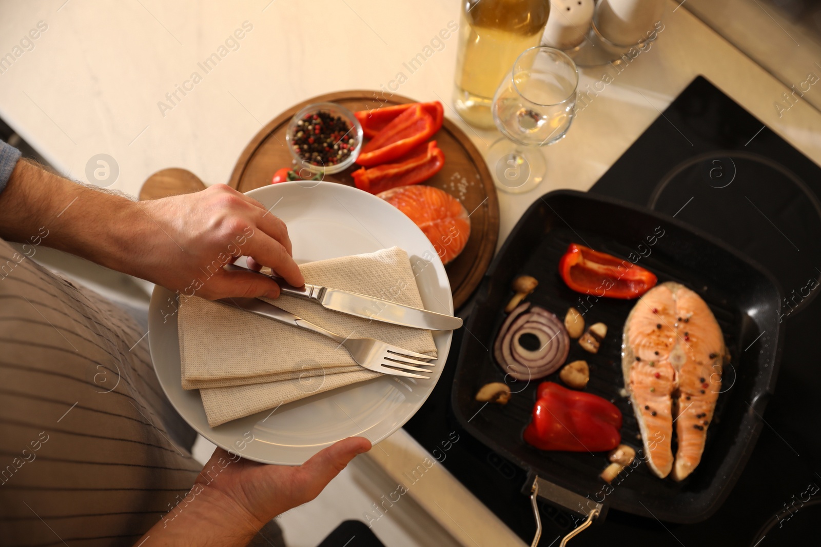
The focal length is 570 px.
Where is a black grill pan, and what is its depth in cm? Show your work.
Pixel: (669, 262)
Edge pixels: (507, 242), (745, 461)
Apparent span = √((745 − 507)² + (461 − 242)²) = 323 px
Physical span ≈ 35.0 cm
Depth = focal length × physical span / apparent span = 570 × 35.0 / 323 = 61.8 cm
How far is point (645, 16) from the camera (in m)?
0.69
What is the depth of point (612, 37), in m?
0.73
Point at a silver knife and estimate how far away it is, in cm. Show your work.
Pixel: (364, 305)
Edge pixels: (226, 269), (457, 328)
Apparent span = √((457 − 226)² + (328 − 269)²) = 238 px
Physical span ≈ 21.3 cm
Depth = focal length × physical span / apparent span = 570 × 21.3 / 238 = 51.0 cm
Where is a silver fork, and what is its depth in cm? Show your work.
Pixel: (355, 345)
Edge pixels: (220, 299), (429, 373)
Apparent span = √((429 − 220)² + (373 − 299)²) = 222 px
Physical span ≈ 19.3 cm
Depth = focal length × physical span / apparent span = 570 × 19.3 / 222 = 49.6 cm
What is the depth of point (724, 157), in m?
0.71
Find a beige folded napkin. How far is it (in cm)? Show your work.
Pixel: (284, 350)
Edge pixels: (183, 382), (417, 291)
Apparent span = √((417 − 183)² + (382 − 291)²) = 251 px
Physical span ≈ 21.7 cm
Depth = focal length × physical span / apparent span = 570 × 21.7 / 251 = 49.3 cm
